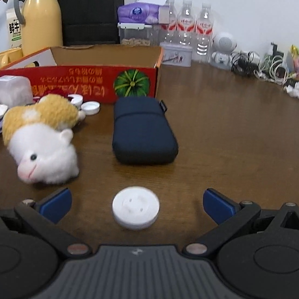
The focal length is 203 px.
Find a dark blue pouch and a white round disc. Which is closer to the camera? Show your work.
Dark blue pouch: pixel (143, 130), depth ≈ 23.1 cm
White round disc: pixel (135, 207), depth ≈ 16.7 cm
Depths: 16.7 < 23.1
Closer to the camera: white round disc
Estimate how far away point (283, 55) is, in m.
0.552
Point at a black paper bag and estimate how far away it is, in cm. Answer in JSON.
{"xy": [90, 5], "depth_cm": 54.4}
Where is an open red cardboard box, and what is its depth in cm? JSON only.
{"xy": [83, 81], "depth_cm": 32.0}
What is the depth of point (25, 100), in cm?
29.7
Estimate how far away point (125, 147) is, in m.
0.211
